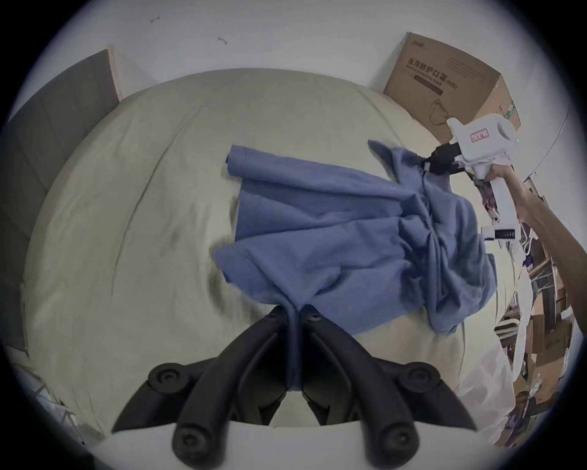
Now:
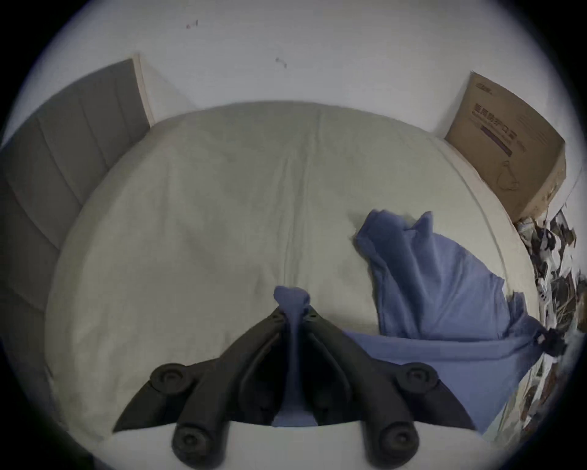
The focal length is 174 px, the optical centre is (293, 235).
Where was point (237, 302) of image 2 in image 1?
[154, 147]
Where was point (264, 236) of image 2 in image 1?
[177, 124]
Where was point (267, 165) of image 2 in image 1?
[192, 100]
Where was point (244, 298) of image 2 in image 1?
[158, 145]
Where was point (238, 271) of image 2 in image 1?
[159, 137]
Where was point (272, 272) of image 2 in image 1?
[175, 134]
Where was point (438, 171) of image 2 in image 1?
[340, 98]
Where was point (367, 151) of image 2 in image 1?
[268, 87]
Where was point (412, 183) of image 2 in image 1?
[297, 98]
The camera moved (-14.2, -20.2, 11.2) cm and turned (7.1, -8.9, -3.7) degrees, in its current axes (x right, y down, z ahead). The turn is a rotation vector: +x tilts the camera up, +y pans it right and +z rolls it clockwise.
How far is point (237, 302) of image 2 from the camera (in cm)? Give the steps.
In image 1: (154, 147)
Lens distortion: too large to triangulate
Depth by eye ≈ 15.3 cm
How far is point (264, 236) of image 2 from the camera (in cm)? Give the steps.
In image 1: (177, 124)
Lens distortion: too large to triangulate
Depth by eye ≈ 19.4 cm
